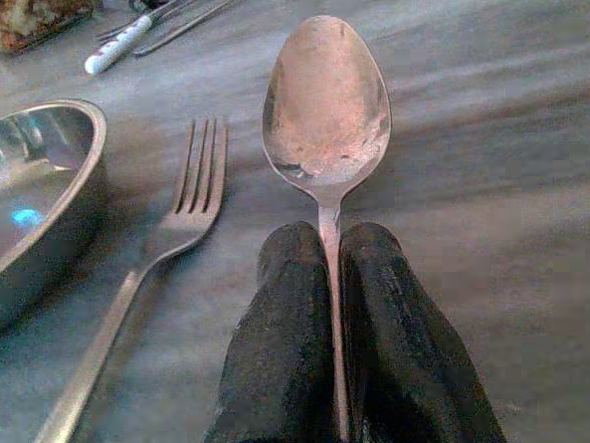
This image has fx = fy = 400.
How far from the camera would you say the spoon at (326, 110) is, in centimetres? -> Approximately 13.0 cm.
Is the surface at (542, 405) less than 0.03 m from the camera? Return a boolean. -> false
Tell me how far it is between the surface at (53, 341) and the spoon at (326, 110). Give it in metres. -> It comes to 0.109 m.
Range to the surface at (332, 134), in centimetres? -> It's 12.9 cm away.
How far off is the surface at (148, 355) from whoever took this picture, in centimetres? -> Roughly 10.4 cm.
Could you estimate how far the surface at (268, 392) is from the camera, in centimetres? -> 5.4 cm, roughly.
